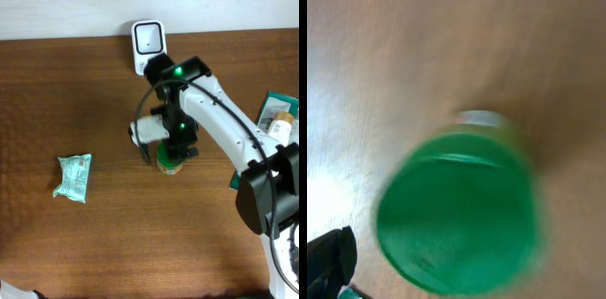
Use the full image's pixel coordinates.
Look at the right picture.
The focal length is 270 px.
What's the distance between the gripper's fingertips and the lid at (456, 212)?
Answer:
Close to 1.6 cm.
